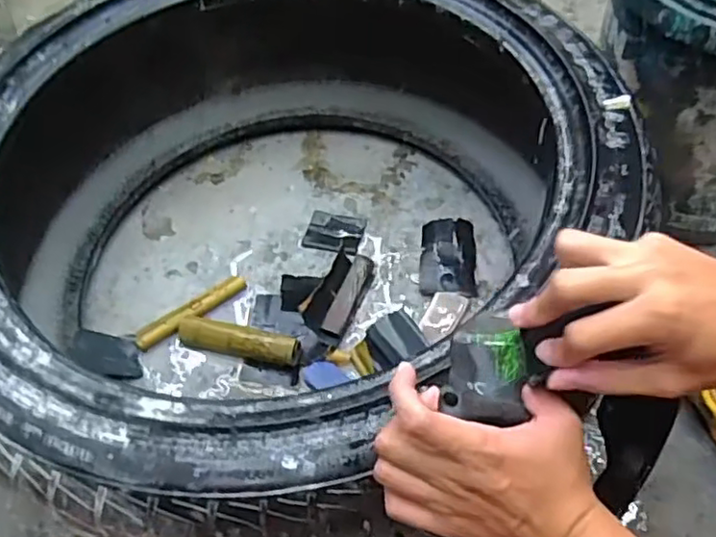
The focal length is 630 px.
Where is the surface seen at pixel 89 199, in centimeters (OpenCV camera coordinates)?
(-35.7, -9.1, 83.0)

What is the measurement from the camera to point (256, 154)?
89.5 centimetres

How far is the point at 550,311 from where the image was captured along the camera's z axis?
0.339 m

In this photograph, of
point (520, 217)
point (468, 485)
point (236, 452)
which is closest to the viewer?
point (468, 485)

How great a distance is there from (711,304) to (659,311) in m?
0.029

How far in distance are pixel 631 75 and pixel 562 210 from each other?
23.3cm

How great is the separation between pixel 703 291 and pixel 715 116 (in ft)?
1.206

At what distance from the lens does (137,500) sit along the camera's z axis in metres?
0.387

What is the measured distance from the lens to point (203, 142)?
872 mm

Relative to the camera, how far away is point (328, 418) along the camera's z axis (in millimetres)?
399

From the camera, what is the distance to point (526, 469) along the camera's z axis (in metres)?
0.344

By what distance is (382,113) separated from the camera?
88.2cm

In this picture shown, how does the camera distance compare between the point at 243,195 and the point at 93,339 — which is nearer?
the point at 93,339

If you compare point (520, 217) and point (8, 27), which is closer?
point (520, 217)

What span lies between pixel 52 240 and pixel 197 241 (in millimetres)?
182

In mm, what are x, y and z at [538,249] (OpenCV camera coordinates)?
(139, -14, 487)

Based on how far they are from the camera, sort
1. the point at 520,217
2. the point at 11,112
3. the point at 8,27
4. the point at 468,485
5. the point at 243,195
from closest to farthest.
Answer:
the point at 468,485 < the point at 11,112 < the point at 520,217 < the point at 243,195 < the point at 8,27

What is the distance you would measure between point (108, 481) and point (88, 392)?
2.71 inches

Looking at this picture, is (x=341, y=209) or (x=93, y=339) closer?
(x=93, y=339)

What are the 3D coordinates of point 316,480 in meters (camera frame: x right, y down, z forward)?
(-0.025, 0.130, 0.382)

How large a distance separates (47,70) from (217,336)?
332mm

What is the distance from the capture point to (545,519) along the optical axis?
13.54 inches

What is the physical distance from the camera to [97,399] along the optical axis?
422mm
